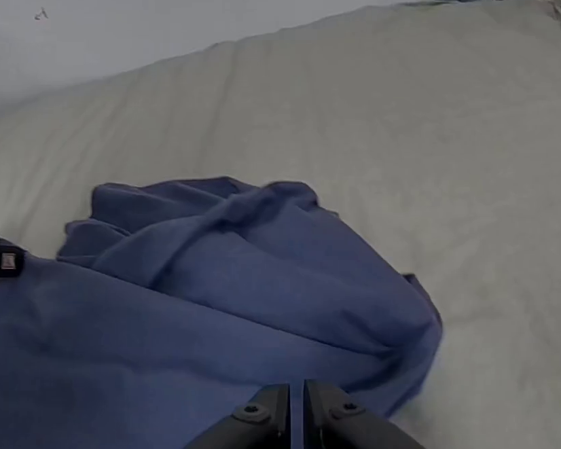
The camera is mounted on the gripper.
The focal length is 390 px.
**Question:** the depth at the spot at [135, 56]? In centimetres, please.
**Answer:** 107.7 cm.

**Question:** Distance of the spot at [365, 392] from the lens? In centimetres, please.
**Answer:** 19.3 cm.

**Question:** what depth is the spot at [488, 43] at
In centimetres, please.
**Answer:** 58.8 cm.

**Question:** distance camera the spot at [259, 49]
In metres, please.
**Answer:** 0.806 m.

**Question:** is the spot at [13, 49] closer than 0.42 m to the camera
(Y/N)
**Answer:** N.

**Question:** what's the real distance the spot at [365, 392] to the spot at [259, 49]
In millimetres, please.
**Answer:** 784 mm.

